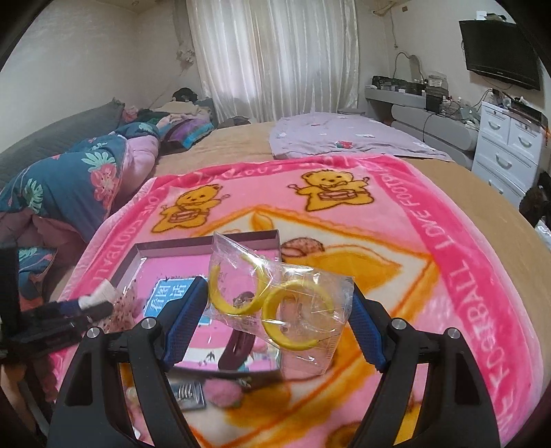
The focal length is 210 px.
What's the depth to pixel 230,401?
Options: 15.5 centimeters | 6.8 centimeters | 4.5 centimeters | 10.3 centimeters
15.5 centimeters

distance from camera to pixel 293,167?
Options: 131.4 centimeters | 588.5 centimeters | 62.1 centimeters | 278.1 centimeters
62.1 centimeters

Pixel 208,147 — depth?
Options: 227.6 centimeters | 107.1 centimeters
107.1 centimeters

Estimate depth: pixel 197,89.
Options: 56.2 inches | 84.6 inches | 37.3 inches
84.6 inches

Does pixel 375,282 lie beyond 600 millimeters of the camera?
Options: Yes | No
No

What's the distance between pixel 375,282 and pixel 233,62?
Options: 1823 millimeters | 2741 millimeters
2741 millimeters

